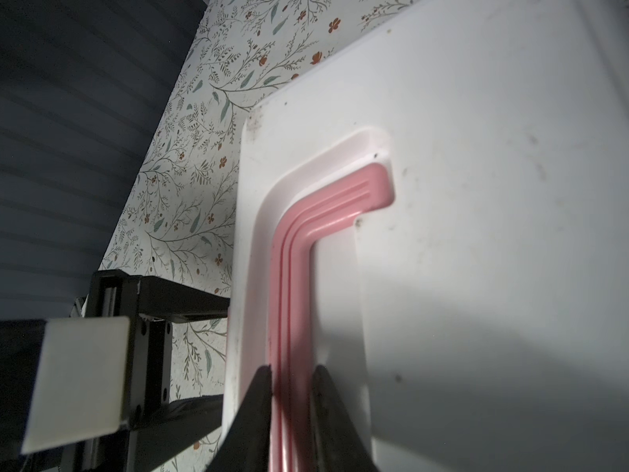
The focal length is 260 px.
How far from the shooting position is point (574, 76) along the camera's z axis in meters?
0.072

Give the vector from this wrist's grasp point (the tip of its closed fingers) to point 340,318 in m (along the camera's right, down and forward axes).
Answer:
(0.018, -0.021, 0.002)

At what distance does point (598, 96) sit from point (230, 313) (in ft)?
0.427

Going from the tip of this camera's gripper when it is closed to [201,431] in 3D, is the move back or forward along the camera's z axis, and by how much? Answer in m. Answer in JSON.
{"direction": "forward", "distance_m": 0.043}

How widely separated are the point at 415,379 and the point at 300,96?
0.110 metres

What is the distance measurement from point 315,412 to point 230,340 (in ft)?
0.159

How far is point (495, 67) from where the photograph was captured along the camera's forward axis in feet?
0.268

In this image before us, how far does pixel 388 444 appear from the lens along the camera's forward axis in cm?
7.3

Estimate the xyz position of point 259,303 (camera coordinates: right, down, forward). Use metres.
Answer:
(-0.024, 0.026, 0.110)

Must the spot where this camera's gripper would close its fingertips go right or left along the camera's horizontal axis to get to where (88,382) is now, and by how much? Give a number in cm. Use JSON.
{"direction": "left", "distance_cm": 5.6}

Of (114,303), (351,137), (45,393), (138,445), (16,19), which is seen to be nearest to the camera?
(45,393)

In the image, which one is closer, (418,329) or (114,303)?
(418,329)

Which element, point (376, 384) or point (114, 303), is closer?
point (376, 384)

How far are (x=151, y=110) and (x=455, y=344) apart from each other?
2.291 feet

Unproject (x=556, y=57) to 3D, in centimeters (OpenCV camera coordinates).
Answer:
(6.4, -4.5, 7.5)

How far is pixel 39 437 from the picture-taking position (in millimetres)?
62

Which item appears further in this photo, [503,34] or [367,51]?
[367,51]

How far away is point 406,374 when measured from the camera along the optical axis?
74 millimetres

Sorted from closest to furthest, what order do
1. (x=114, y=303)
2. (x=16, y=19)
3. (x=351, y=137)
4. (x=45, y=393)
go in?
(x=45, y=393), (x=351, y=137), (x=114, y=303), (x=16, y=19)

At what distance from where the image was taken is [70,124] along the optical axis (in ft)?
1.525

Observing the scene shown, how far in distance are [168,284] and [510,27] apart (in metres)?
0.179

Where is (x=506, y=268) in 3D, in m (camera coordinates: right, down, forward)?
(0.047, 0.008, 0.070)

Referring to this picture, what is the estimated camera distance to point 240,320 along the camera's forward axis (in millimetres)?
108

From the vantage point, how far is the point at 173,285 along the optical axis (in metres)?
0.150

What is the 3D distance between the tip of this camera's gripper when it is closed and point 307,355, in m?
0.010

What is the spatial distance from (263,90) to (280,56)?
48 mm

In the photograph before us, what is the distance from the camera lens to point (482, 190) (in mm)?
76
